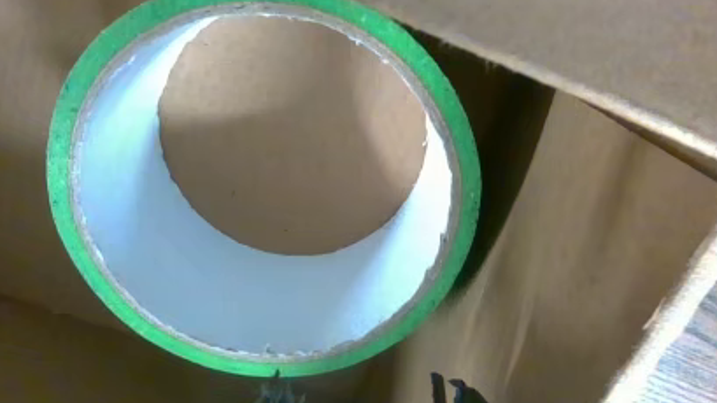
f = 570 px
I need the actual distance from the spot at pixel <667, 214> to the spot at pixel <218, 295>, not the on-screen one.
I get 113 mm.
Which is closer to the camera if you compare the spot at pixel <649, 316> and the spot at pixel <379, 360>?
The nearer one is the spot at pixel <649, 316>.
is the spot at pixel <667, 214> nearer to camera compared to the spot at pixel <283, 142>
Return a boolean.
True
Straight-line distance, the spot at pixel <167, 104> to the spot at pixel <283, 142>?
Roughly 34 mm.
